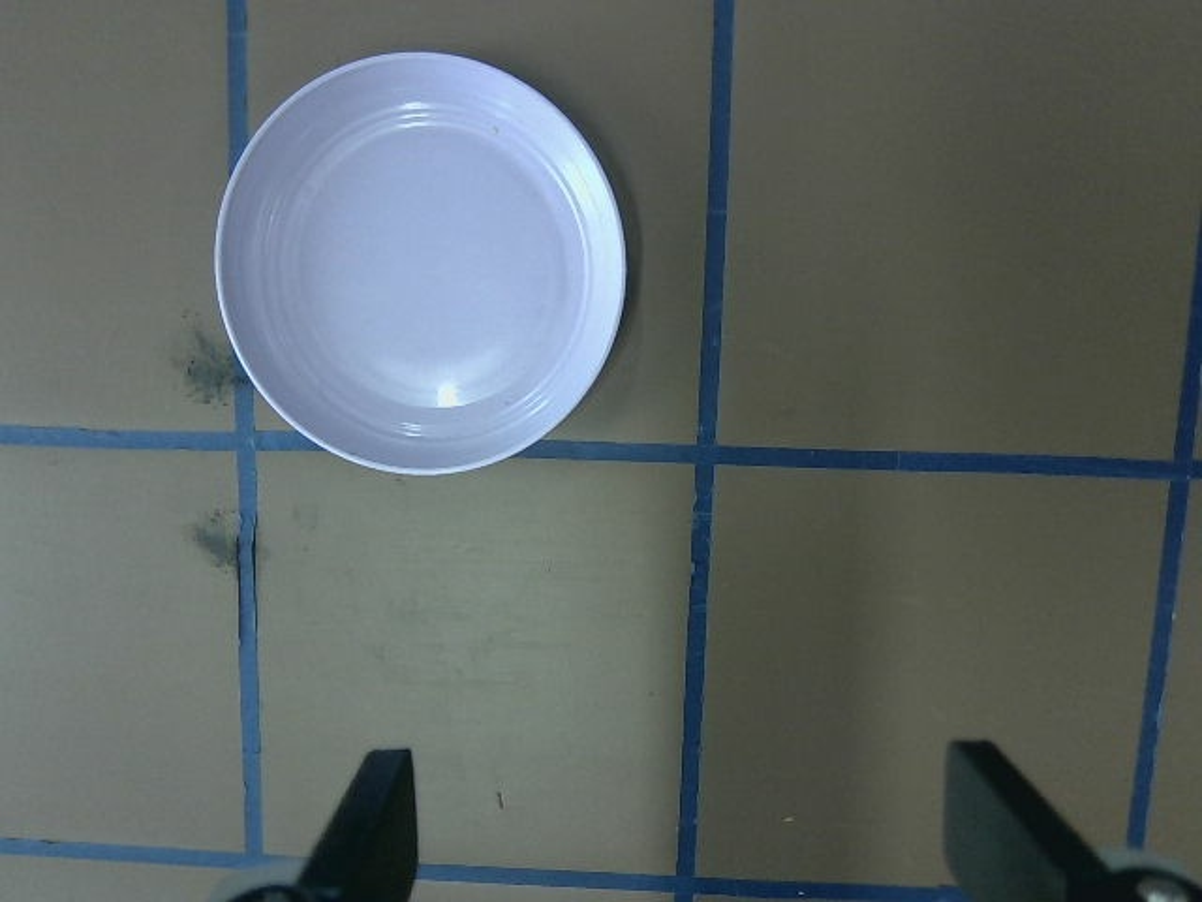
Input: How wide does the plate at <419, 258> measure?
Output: 197 millimetres
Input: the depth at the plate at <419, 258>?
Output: 436 millimetres
